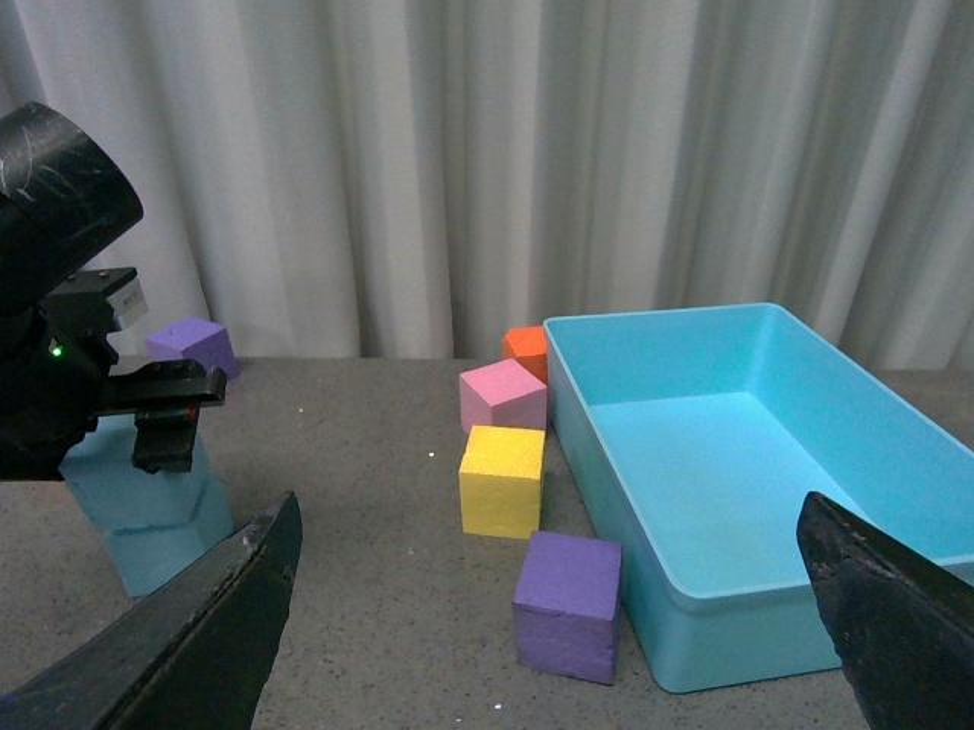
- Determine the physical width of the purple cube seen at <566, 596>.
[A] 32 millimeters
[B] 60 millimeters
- [B]
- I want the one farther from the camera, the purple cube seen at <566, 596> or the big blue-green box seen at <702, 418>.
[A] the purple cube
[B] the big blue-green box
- [B]
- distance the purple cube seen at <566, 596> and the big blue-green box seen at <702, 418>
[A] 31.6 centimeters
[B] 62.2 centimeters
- [A]
